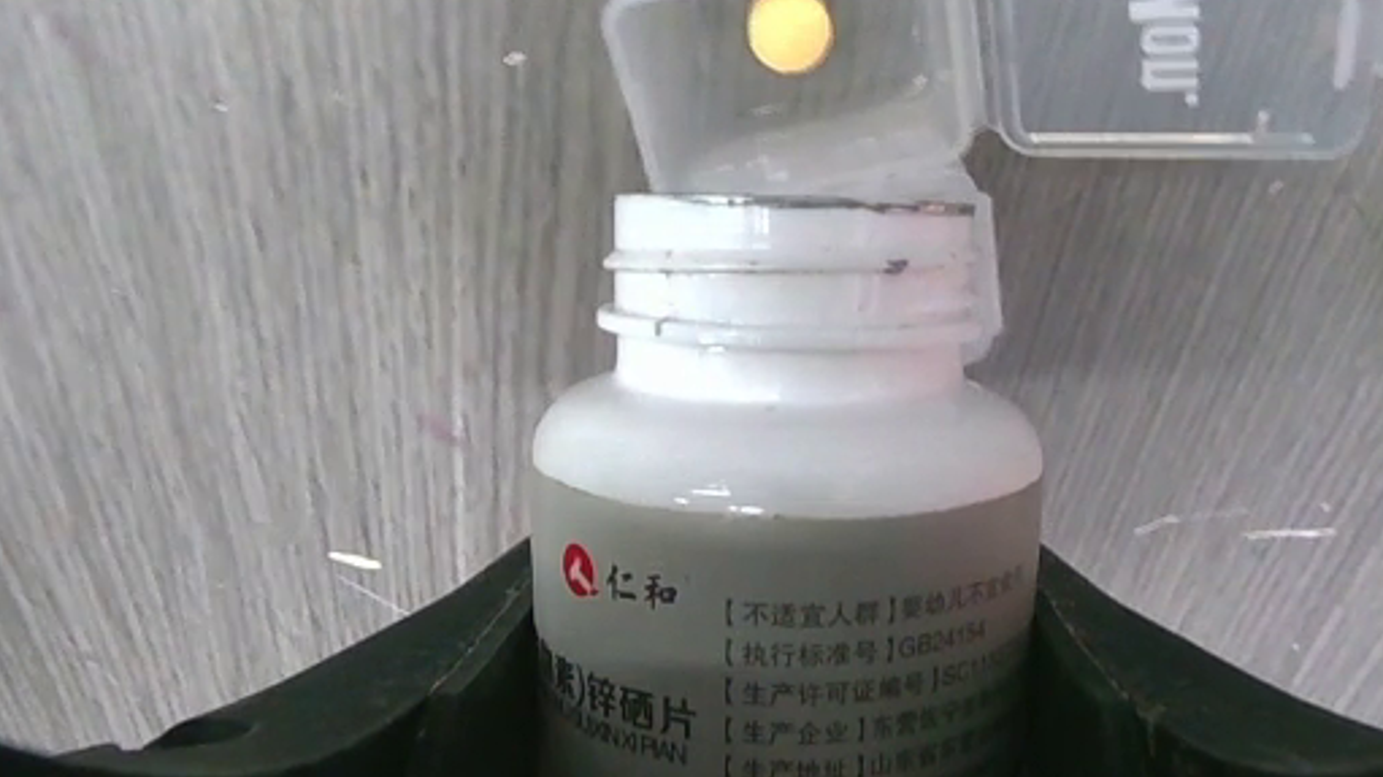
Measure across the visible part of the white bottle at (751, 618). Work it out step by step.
True size ≈ 4.8 cm
Opposite edges: (537, 618), (1029, 618)
Apparent size = 1029 − 537 = 492 px
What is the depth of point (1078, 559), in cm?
19.7
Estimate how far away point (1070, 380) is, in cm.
17.2
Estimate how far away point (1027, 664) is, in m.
0.106
